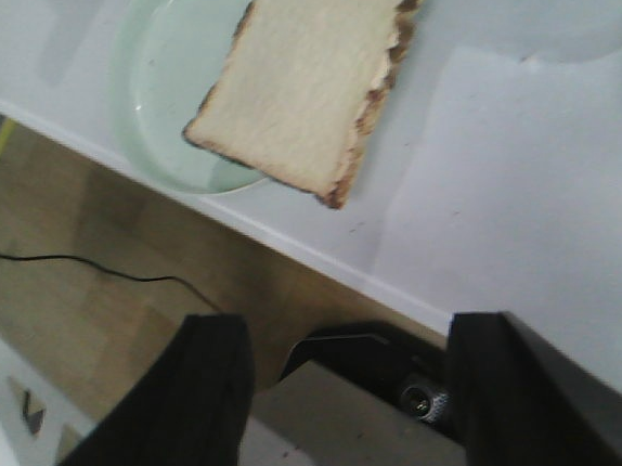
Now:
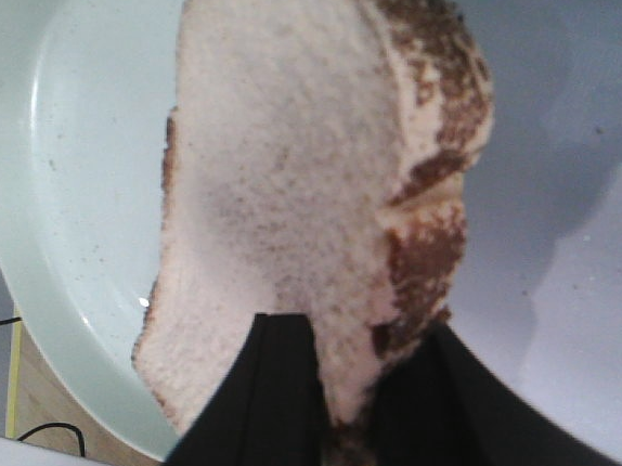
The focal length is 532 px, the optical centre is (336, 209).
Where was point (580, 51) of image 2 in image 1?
out of view
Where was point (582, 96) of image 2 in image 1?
[452, 13]
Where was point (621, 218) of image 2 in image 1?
[464, 57]
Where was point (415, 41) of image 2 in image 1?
out of view
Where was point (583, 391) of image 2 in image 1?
[445, 133]
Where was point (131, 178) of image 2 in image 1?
[214, 66]
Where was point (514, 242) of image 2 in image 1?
[421, 73]
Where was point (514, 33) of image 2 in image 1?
out of view
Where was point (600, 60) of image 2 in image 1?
out of view
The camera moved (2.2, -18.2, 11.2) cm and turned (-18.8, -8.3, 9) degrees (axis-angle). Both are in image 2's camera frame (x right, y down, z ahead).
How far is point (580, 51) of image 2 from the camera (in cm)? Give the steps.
Match in image 1: out of view, so can't triangulate
Depth ~ 11.9 cm
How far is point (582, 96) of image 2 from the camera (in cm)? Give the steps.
Match in image 1: (452, 13)
Lens distortion: small
With the camera's turn undone = (452, 13) rotated by (18.8, 8.3, -9) degrees = (514, -267)
Shift in y = -267 - 96 = -363 px
Pixels from centre = -267 - 209 = -476 px
Depth = (focal length * move down - pixels from centre * move ahead) / shift = (532 * (-18.2) - (-476) * 11.2) / (-363) = (-9682.4 - (-5331.2)) / (-363) = -4351.2 / (-363) = 12.0 cm
